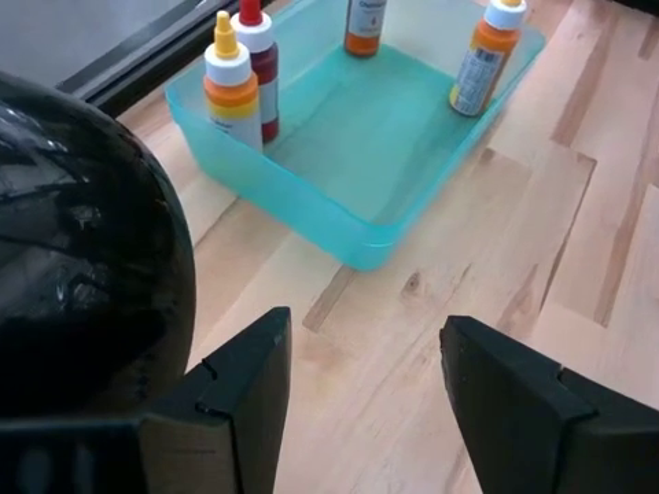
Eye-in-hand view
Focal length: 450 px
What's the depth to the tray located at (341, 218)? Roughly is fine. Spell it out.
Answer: Twenty-six centimetres.
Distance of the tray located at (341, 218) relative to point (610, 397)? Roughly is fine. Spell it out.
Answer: Twenty centimetres.
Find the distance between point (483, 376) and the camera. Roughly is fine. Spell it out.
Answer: Eight centimetres.
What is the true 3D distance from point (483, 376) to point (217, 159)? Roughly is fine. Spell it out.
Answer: Twenty-six centimetres.
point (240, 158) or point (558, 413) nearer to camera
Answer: Point (558, 413).
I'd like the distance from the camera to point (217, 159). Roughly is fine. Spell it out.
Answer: Thirty-one centimetres.
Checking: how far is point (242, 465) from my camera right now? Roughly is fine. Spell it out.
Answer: Six centimetres.
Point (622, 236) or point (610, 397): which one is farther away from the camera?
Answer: Point (622, 236).
